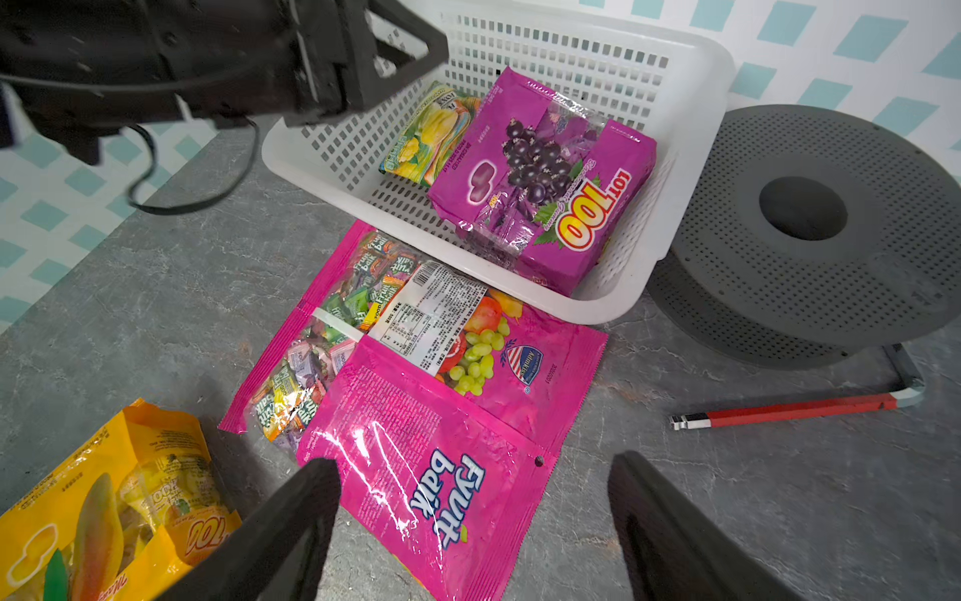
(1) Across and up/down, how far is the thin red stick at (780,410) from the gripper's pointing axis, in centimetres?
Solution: right 23.0 cm and down 10.0 cm
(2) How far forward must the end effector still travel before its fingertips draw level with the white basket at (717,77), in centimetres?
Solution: 25.1 cm
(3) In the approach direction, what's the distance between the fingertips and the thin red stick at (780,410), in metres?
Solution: 0.128 m
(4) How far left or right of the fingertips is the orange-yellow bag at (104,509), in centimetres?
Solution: left 27.1 cm
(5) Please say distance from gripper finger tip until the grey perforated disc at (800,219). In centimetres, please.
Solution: 34.3 cm
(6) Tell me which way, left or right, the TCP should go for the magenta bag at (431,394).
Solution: left
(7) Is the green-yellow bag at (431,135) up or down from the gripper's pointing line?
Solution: up
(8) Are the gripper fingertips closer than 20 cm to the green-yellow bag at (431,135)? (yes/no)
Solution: no
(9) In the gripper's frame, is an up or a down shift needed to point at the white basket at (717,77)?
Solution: up
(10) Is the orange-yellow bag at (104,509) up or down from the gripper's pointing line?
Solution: down
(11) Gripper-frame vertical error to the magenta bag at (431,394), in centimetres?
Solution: down 10.0 cm
